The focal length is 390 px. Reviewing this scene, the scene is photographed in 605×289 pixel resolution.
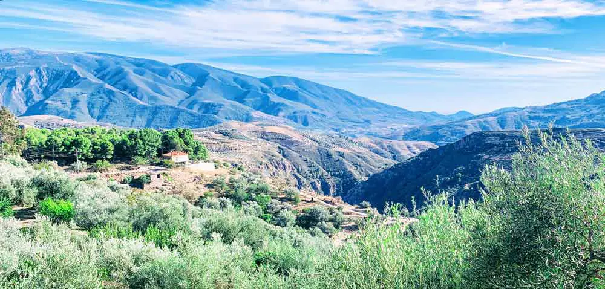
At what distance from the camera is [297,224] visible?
130ft

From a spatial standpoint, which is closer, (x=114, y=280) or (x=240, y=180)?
(x=114, y=280)

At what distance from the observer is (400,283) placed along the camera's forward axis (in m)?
7.27

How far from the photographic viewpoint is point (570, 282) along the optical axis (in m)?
5.97

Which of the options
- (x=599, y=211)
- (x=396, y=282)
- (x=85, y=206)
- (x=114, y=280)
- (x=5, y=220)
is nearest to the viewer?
(x=599, y=211)

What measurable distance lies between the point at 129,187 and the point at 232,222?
19415 mm

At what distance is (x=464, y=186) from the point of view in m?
71.3

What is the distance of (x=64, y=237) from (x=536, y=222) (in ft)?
43.5

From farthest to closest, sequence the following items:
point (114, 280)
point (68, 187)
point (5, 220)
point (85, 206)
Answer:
point (68, 187) > point (85, 206) > point (5, 220) > point (114, 280)

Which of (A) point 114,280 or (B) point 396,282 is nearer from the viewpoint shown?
(B) point 396,282

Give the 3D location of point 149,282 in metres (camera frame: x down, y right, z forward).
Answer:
(3.93, -4.34, 10.94)

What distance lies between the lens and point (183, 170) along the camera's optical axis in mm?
48406

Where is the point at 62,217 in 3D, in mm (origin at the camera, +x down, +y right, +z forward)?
(3766, -12391, 19891)

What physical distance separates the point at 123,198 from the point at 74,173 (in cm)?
1847

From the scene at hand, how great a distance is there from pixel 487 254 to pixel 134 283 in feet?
32.3

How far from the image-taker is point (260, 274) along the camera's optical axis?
1214 cm

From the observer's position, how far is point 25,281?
8.70 meters

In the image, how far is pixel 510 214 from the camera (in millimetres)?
7141

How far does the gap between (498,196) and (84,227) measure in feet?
63.7

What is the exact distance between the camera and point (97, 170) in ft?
144

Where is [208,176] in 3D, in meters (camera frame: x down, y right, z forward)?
(4.11, -12.18, 49.88)

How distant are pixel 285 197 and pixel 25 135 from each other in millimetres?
34071

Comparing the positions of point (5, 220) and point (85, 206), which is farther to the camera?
point (85, 206)
